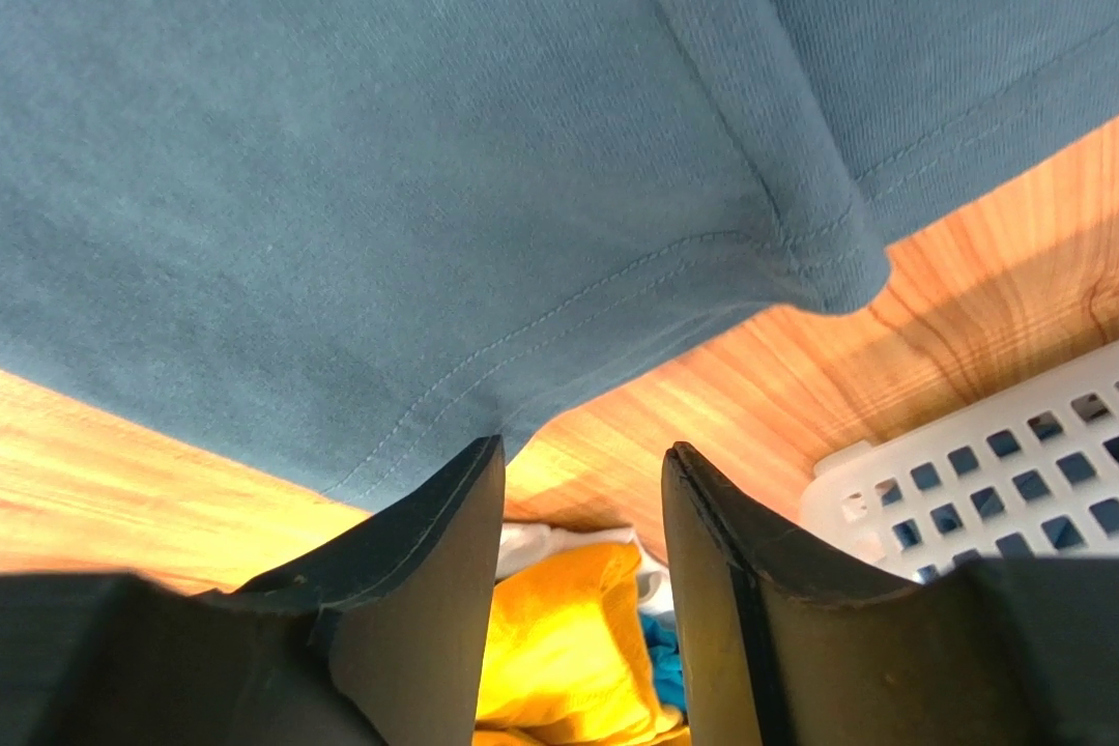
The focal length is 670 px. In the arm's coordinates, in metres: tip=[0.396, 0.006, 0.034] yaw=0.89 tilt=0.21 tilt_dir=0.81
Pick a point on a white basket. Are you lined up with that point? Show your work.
White basket: pixel (1112, 451)
Spot straight below the gripper: (569, 403)
Offset right in the picture: about 0.124 m
Offset up in the picture: about -0.008 m
Picture right, in the arm's axes = (cos(yaw), sin(yaw)) = (cos(0.89), sin(0.89)) = (0.629, 0.777)
Picture up, in the arm's axes = (-sin(yaw), cos(yaw)) = (-0.777, 0.629)
Move = offset right * picture right + offset up * picture up = 0.124 * (0.629, 0.777) + (-0.008) * (-0.777, 0.629) = (0.084, 0.091) m
New position = tip + move = (0.396, 0.006) + (0.084, 0.091) = (0.480, 0.097) m
Length of the move = sqrt(0.084^2 + 0.091^2) = 0.124 m
Lined up (within 0.02 m)? 0.124 >= 0.02, so no
